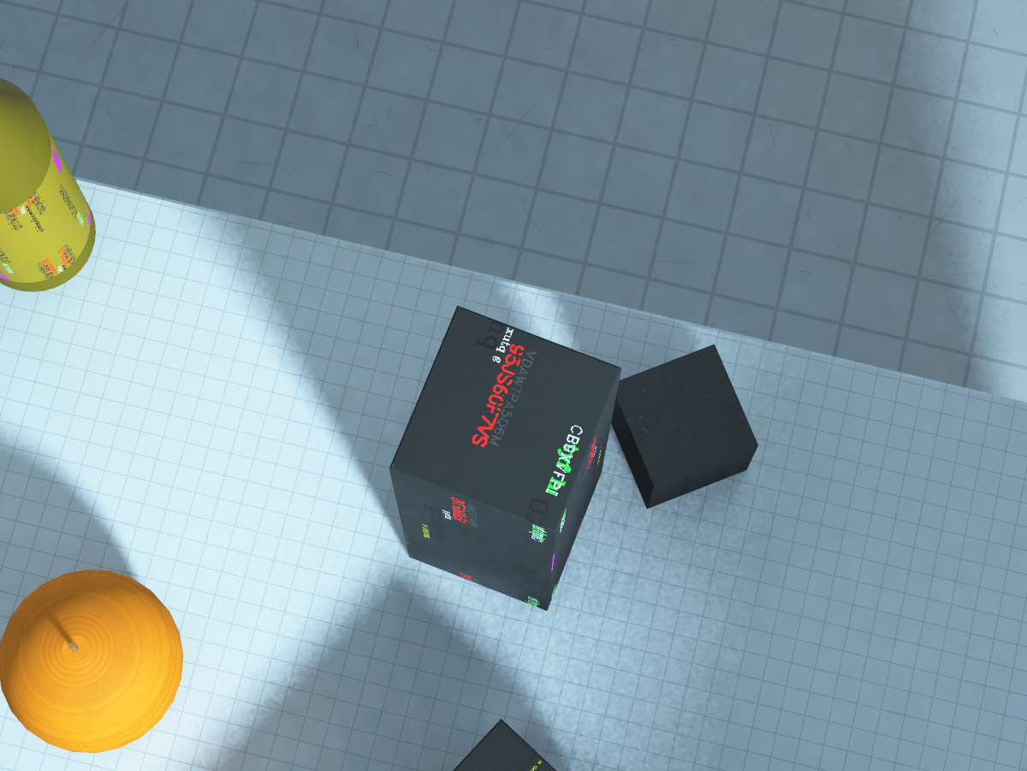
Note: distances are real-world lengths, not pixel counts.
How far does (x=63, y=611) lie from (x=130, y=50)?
950 millimetres

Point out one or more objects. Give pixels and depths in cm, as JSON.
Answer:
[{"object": "box", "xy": [503, 456], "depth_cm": 87.0}]

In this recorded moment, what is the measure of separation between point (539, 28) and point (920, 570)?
896mm

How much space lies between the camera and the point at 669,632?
3.429 ft

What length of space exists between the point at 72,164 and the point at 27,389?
0.77 meters

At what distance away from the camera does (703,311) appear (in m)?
1.78

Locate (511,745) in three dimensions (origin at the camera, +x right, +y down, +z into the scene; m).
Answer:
(-0.001, 0.155, 0.965)

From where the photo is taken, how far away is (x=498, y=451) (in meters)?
0.87

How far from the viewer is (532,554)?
3.033 feet

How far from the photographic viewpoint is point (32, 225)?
1.01 metres

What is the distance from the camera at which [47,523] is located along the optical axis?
41.62 inches

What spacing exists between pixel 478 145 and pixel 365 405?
77.6cm

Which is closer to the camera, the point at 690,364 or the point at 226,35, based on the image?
the point at 690,364

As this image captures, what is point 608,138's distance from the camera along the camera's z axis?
1.82m

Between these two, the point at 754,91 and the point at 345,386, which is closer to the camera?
the point at 345,386

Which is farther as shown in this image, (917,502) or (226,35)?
(226,35)

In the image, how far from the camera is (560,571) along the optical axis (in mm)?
1026

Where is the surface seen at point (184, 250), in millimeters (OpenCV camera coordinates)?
(-161, -66, 1092)
